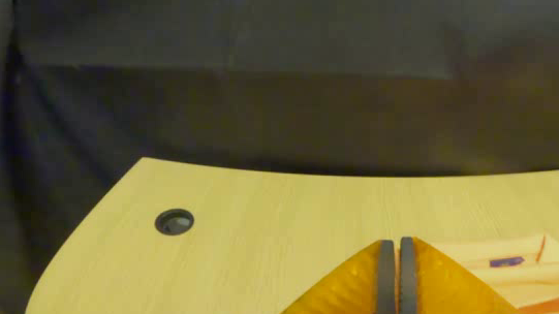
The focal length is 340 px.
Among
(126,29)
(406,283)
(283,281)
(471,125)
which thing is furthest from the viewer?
(126,29)

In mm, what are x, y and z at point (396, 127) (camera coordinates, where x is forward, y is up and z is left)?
(439, 45, -163)

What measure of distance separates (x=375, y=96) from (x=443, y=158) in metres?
0.15

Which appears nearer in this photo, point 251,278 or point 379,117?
point 251,278

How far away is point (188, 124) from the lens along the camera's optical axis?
0.54m

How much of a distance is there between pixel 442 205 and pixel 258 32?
0.37 meters

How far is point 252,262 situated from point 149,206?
0.20m

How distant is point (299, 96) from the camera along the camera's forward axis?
452mm

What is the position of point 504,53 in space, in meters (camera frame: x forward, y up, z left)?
(0.335, 0.150, -0.289)

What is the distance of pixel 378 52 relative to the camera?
1.266 feet

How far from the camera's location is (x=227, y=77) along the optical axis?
1.533 feet

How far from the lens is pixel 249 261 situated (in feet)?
1.27

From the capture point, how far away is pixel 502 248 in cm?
31.8

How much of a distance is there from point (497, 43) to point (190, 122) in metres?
0.48

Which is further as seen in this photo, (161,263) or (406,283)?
(161,263)

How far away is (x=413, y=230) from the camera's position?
387mm

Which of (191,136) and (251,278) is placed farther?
(191,136)

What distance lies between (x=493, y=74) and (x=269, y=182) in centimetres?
37.2

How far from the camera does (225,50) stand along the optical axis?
44.5cm

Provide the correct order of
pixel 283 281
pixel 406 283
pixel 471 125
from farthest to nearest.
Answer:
pixel 471 125
pixel 283 281
pixel 406 283

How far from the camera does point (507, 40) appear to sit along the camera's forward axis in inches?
12.78

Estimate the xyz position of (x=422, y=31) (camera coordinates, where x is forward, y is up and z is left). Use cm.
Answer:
(35.5, 17.8, -17.2)

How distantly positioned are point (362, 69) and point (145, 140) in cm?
42.2
